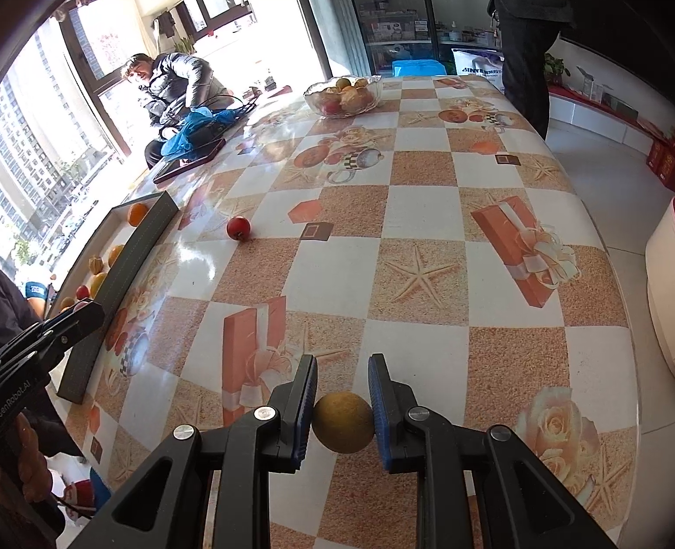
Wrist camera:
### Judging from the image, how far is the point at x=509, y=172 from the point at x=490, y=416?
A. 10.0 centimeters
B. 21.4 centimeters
B. 21.4 centimeters

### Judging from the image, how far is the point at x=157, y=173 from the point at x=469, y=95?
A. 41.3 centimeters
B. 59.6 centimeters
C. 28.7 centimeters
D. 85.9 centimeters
B. 59.6 centimeters

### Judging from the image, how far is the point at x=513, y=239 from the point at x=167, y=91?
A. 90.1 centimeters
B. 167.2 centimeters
B. 167.2 centimeters

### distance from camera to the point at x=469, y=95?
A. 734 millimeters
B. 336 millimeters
B. 336 millimeters

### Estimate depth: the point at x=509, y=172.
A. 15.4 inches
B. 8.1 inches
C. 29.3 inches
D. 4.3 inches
B. 8.1 inches

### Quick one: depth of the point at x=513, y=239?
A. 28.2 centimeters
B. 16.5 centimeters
B. 16.5 centimeters

